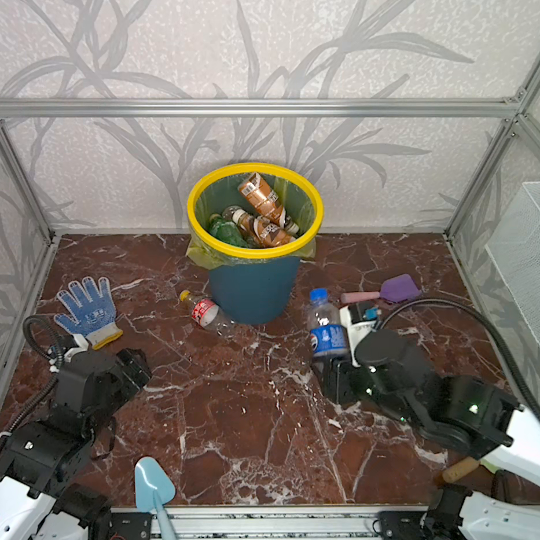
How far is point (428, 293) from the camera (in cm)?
111.0
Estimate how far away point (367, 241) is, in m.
1.226
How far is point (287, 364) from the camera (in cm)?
97.1
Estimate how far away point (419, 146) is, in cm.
108.5
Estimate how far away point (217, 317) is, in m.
1.044
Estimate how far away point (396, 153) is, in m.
1.099
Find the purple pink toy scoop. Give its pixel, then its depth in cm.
(399, 288), 110.6 cm
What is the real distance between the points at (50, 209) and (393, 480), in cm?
108.6
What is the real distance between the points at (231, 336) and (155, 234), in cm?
41.1
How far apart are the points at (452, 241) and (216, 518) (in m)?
1.015
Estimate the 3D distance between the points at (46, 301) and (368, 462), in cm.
84.1
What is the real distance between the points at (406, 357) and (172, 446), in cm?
54.6
